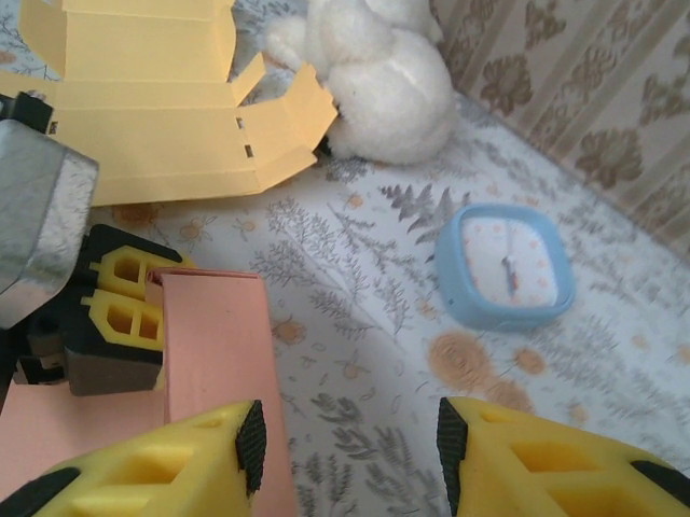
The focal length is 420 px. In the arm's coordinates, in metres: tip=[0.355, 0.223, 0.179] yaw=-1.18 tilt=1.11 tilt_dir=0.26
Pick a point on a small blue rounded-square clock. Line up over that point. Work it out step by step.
Small blue rounded-square clock: at (507, 279)
Going straight down, the gripper lands at: (276, 510)
Offset right in the image ~ 0.148 m
Offset up in the image ~ 0.142 m
Image right, in the arm's axes = (cos(yaw), sin(yaw)) = (cos(-1.18), sin(-1.18)) = (0.381, -0.925)
Image up, in the arm's axes = (-sin(yaw), cos(yaw)) = (0.925, 0.381)
Move = offset right * image right + offset up * image up = 0.148 * (0.381, -0.925) + 0.142 * (0.925, 0.381) = (0.188, -0.083) m
New position = tip + move = (0.355, 0.223) + (0.188, -0.083) = (0.543, 0.140) m
Length of the move = sqrt(0.188**2 + (-0.083)**2) = 0.206 m
Lined up before the move (within 0.02 m)? 0.206 >= 0.02, so no
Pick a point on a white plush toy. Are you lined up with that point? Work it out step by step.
White plush toy: at (386, 78)
Going straight down, the gripper lands at: (276, 510)
Offset right in the image ~ 0.046 m
Offset up in the image ~ 0.266 m
Image right, in the arm's axes = (cos(yaw), sin(yaw)) = (cos(-1.18), sin(-1.18)) = (0.381, -0.925)
Image up, in the arm's axes = (-sin(yaw), cos(yaw)) = (0.925, 0.381)
Move = offset right * image right + offset up * image up = 0.046 * (0.381, -0.925) + 0.266 * (0.925, 0.381) = (0.264, 0.059) m
New position = tip + move = (0.355, 0.223) + (0.264, 0.059) = (0.619, 0.282) m
Length of the move = sqrt(0.264**2 + 0.059**2) = 0.271 m
Lined up (within 0.02 m)? 0.271 >= 0.02, so no
